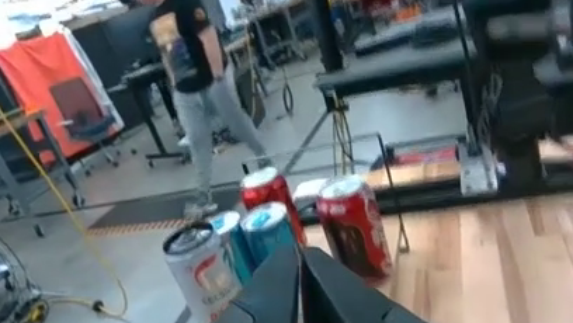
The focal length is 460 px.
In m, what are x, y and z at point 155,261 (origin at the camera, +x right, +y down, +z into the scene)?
(-0.821, 0.626, 2.762)

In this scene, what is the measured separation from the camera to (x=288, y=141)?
13.063ft

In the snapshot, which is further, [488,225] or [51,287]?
[51,287]

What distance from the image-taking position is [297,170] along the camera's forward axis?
11.012ft

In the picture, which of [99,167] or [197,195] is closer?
[197,195]

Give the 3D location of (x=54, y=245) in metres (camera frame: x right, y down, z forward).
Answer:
(-1.911, 0.684, 3.575)

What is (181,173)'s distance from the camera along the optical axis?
4.175 m

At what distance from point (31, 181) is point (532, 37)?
494.7 cm

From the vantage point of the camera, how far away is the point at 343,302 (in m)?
0.074

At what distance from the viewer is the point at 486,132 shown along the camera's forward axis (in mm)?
682

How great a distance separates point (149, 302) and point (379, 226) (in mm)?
2128

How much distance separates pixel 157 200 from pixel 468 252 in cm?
342.0

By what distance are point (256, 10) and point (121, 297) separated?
12.883 feet

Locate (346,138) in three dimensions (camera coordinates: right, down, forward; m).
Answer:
(0.174, -0.067, 1.372)

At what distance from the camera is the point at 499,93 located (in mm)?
621

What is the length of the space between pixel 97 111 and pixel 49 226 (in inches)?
60.81

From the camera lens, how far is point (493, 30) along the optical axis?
281 millimetres

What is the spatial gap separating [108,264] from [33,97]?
275.6cm

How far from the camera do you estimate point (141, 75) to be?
4.052 meters

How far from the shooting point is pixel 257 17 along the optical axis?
5.417m

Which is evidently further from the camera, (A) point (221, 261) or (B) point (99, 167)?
(B) point (99, 167)

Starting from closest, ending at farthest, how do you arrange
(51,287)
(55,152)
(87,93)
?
(51,287) < (55,152) < (87,93)

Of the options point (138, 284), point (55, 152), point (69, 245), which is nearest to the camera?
point (138, 284)
